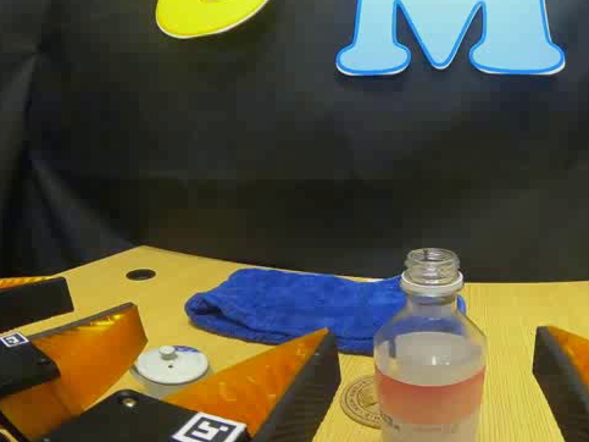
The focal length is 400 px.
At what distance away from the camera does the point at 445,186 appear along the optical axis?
56.4 cm

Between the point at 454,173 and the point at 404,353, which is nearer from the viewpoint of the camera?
the point at 404,353

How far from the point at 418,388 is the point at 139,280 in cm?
63.7

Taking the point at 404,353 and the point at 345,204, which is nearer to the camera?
the point at 404,353

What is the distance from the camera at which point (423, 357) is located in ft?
0.569

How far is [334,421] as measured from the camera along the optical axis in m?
0.313

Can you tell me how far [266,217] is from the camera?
717mm

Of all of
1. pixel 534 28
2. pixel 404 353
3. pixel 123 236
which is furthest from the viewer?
pixel 123 236

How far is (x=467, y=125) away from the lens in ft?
1.718

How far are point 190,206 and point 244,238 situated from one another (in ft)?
0.450

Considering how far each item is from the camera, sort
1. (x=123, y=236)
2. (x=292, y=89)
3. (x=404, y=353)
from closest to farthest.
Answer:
(x=404, y=353), (x=292, y=89), (x=123, y=236)

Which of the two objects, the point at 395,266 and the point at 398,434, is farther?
the point at 395,266

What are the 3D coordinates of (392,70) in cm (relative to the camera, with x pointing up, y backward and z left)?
(26.3, -54.8, -14.0)

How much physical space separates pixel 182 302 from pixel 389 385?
1.574ft

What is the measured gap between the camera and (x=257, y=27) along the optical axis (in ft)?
2.089

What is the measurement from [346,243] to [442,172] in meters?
0.211

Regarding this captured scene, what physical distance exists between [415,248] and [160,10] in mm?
769

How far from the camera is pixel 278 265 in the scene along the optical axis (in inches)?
28.96

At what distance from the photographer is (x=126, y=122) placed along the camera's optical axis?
2.654 feet

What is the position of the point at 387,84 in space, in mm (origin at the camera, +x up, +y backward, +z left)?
(239, -560, -135)

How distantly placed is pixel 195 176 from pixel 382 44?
0.445m

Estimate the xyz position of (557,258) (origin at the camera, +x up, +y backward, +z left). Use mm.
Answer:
(-81, -516, -407)

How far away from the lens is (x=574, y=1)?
1.308 feet
